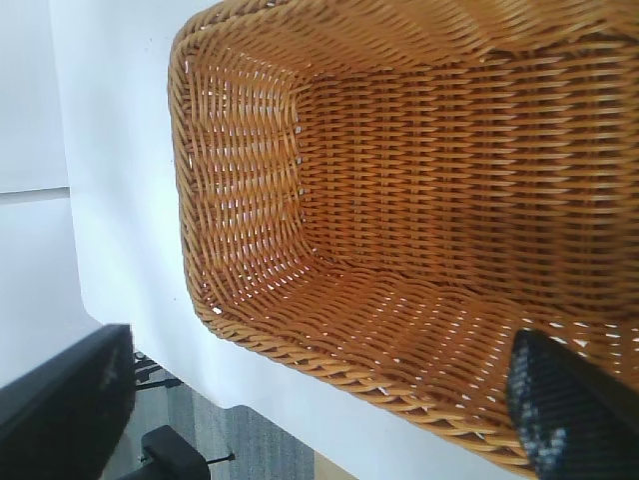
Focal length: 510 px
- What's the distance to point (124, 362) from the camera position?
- Around 11.4 cm.
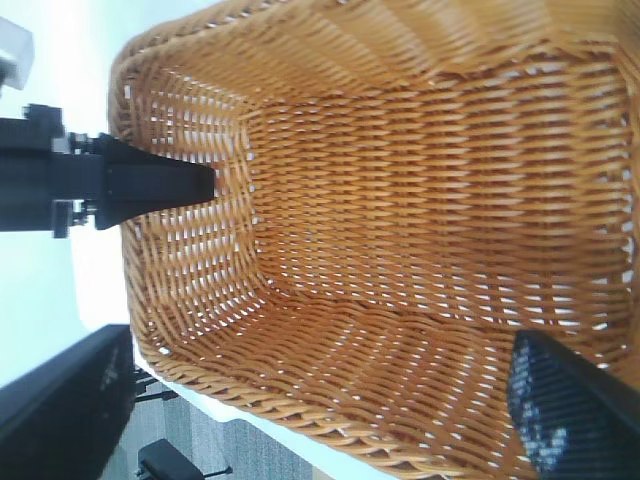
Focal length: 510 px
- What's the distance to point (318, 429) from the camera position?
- Around 21.1 cm.
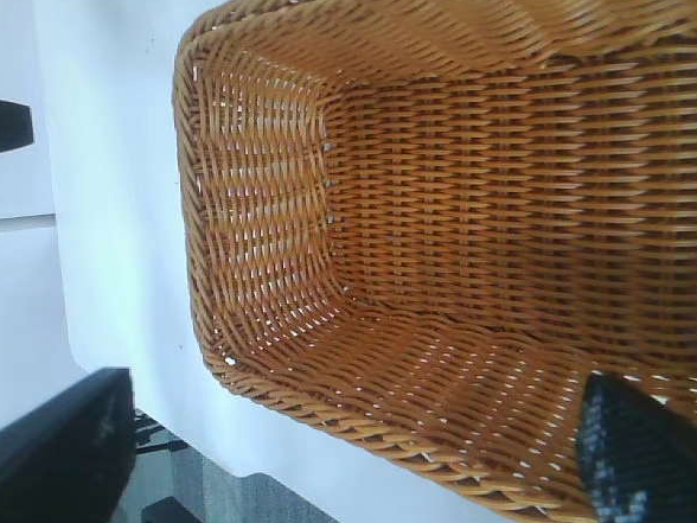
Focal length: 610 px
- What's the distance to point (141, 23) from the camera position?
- Around 50.6 cm.
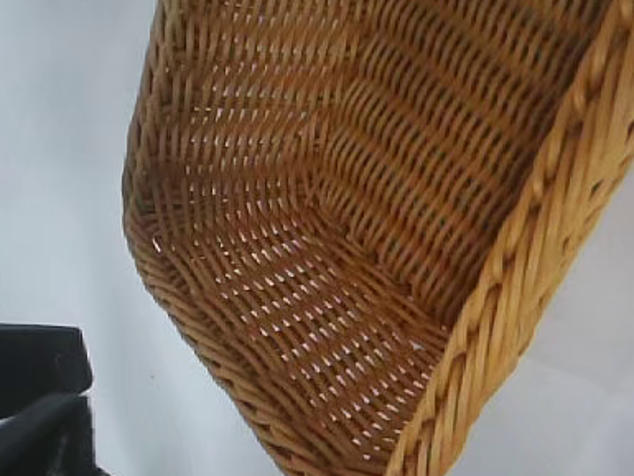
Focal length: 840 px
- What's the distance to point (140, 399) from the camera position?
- Around 55.3 cm.
